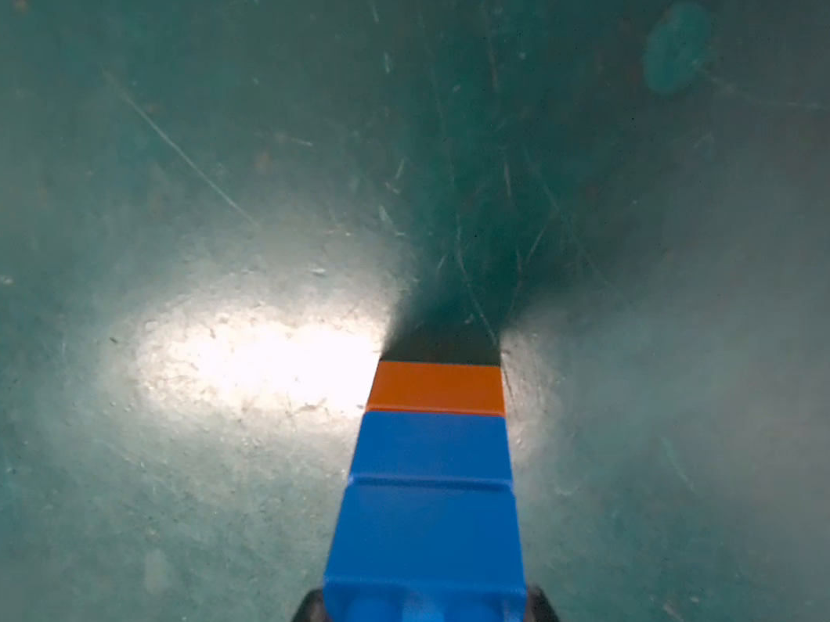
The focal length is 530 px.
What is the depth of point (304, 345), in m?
0.138
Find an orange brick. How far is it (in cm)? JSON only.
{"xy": [410, 387], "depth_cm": 12.3}
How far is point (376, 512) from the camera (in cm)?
9.1
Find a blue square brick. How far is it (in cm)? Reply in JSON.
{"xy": [426, 590], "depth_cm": 8.0}
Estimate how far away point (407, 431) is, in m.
0.110
